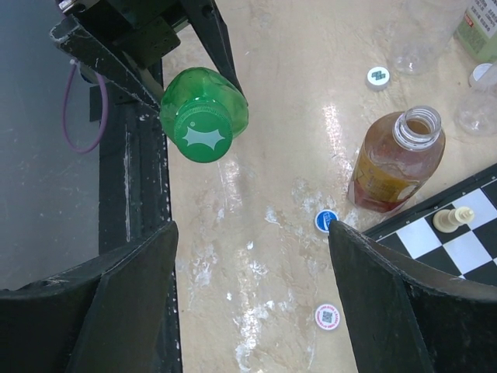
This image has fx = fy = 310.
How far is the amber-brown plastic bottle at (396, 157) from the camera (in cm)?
24.2
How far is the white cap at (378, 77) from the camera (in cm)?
42.6
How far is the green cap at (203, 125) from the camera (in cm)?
15.3
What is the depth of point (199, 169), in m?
0.44
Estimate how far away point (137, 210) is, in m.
0.44
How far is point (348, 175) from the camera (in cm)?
39.8
